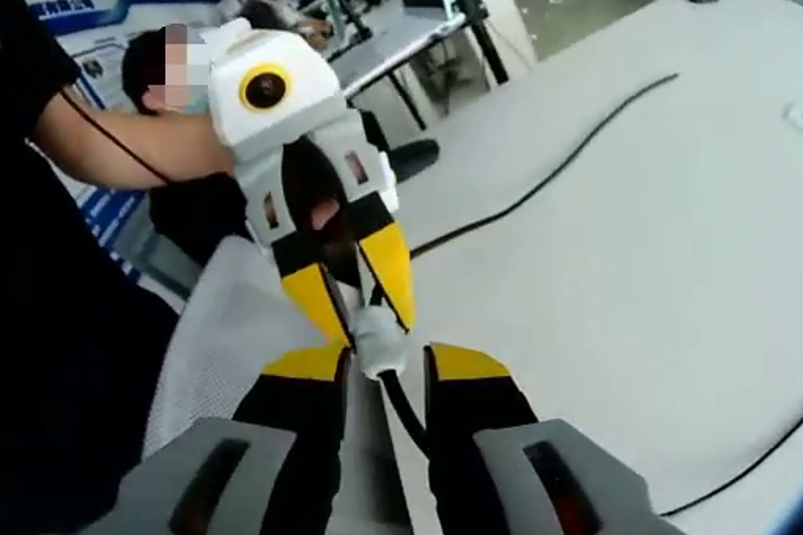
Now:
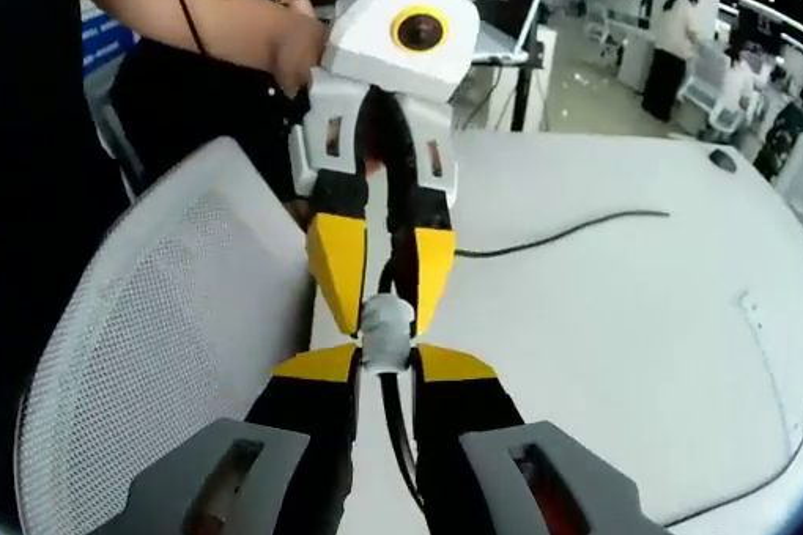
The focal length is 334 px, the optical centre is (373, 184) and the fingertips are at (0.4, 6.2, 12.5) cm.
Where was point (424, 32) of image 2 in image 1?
[266, 89]
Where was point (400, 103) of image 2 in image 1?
[312, 140]
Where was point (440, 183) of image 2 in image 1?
[369, 187]
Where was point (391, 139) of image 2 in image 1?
[319, 176]
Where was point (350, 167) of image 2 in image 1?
[290, 227]
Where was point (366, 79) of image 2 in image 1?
[271, 147]
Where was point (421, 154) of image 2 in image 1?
[343, 173]
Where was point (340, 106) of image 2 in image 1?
[267, 182]
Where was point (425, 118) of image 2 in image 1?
[336, 138]
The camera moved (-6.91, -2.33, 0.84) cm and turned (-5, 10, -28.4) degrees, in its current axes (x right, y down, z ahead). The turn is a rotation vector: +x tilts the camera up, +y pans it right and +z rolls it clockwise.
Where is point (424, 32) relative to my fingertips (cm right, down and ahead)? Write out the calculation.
In image 1: (266, 89)
Lens distortion: small
With the camera's turn undone = (266, 89) rotated by (5, -10, 28.4) degrees = (268, -8)
Disparity in x = 268 - 424 = -156 px
Pixels from centre = 268 - 373 = -105 px
Depth = (focal length * move right - pixels from centre * move ahead) / disparity = (334 * (-6.91) - (-105) * 0.84) / (-156) = (-2307.94 - (-88.2)) / (-156) = -2219.74 / (-156) = 14.2 cm
Right of the camera ≈ 2.3 cm
Down from the camera ≈ -7.1 cm
Offset = (right, down, depth) - fingertips = (2.3, -7.1, 14.2) - (0.4, 6.2, 12.5) = (1.9, -13.3, 1.7) cm
Is that point where the fingertips would close? no
